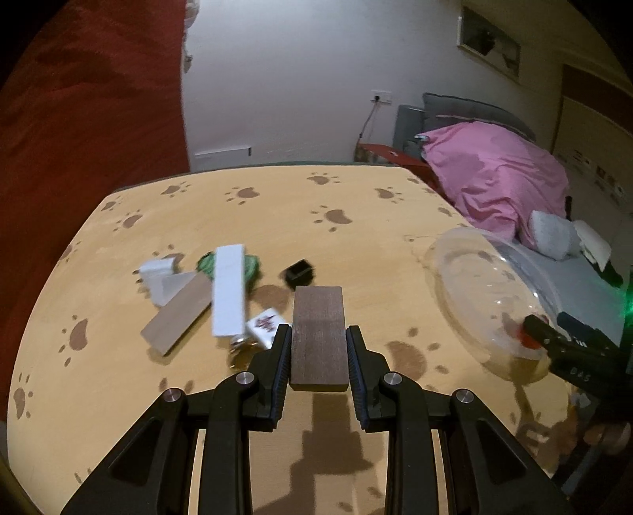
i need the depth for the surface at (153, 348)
The camera is 18.5 cm from the surface at (153, 348).
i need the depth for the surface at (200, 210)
The camera is 35.7 cm from the surface at (200, 210).
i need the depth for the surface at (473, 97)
The camera is 146.6 cm from the surface at (473, 97).
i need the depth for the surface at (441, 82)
The camera is 136.9 cm from the surface at (441, 82).
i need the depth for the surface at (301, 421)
The camera is 15.9 cm from the surface at (301, 421).
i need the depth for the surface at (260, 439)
The camera is 14.5 cm from the surface at (260, 439).
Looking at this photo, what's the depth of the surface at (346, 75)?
129.0 cm from the camera.
